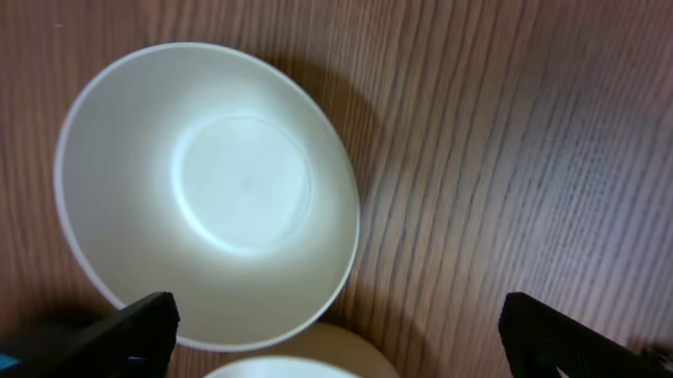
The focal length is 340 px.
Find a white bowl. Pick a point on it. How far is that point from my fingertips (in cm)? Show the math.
Where the fingertips would meet: at (332, 312), depth ≈ 9.5 cm
White bowl: at (205, 194), depth ≈ 24.4 cm
Ahead = object depth - fingertip depth = 24.4 - 9.5 = 14.9 cm
Right of the fingertips ≈ -9.1 cm
Down from the fingertips ≈ -3.0 cm
Straight-line distance = sqrt(ahead^2 + right^2 + down^2) = sqrt(14.9^2 + (-9.1)^2 + (-3.0)^2) = 17.7 cm
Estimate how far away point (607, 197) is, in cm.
20.8
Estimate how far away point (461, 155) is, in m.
0.214
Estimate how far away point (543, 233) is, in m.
0.219
